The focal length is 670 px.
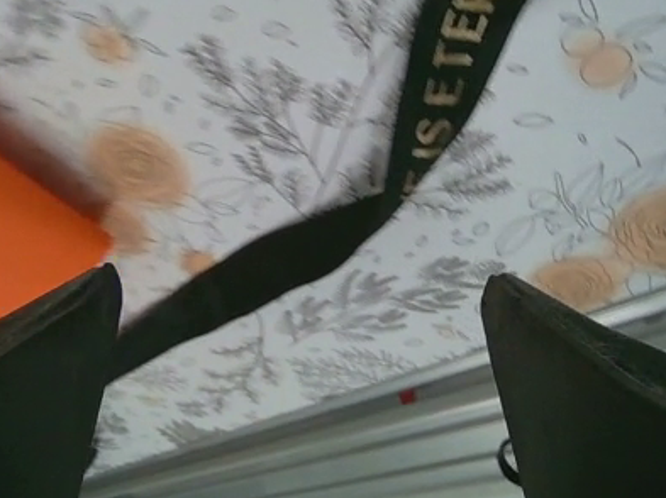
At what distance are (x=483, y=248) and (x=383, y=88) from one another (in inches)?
2.83

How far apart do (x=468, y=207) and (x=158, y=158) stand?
10.8cm

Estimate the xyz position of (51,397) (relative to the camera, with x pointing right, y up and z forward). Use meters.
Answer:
(-0.047, -0.025, 0.110)

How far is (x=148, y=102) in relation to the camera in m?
0.21

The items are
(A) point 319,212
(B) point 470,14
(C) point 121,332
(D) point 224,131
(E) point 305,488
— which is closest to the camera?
(B) point 470,14

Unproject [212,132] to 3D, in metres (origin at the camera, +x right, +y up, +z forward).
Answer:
(-0.040, 0.038, 0.216)

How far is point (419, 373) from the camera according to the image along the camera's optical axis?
0.30 meters

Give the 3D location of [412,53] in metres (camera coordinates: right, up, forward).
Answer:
(0.021, 0.052, 0.176)

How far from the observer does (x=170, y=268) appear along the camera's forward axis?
280 mm

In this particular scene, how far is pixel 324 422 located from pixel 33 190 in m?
0.19

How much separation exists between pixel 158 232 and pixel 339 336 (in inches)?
3.50

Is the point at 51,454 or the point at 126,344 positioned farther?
the point at 126,344

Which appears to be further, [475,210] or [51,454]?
[475,210]

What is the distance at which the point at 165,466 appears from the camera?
1.519ft

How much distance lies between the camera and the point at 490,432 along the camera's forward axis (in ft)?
1.08

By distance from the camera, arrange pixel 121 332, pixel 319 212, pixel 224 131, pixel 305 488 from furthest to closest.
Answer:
pixel 305 488, pixel 121 332, pixel 319 212, pixel 224 131

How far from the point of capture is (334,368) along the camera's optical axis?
0.31m

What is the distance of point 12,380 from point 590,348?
84 mm

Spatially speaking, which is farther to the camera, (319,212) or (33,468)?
(319,212)

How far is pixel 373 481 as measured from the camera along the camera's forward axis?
0.40 metres

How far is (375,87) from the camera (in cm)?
18.9

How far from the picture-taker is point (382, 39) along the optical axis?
177 millimetres
